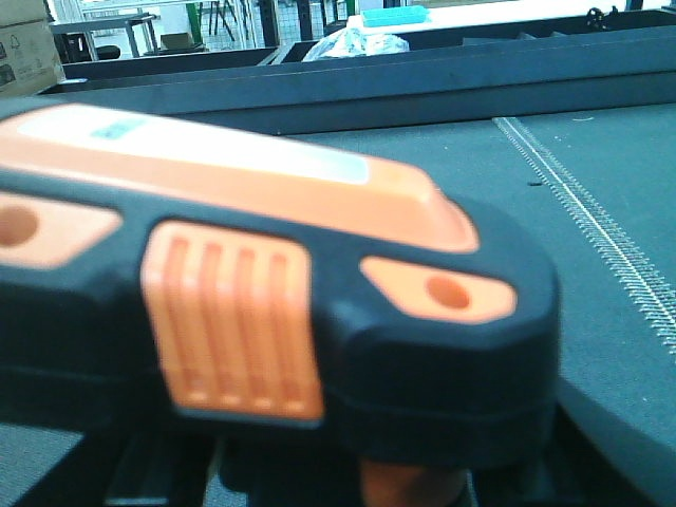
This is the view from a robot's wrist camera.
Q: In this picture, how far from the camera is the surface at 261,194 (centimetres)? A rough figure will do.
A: 7 cm
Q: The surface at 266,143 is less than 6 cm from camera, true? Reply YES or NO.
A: NO
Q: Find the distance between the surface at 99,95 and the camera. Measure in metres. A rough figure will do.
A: 0.71 m
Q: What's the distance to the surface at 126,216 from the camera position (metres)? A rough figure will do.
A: 0.07 m
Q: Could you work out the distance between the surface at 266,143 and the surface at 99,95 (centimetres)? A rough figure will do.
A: 70 cm
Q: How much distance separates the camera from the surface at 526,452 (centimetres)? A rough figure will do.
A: 7 cm
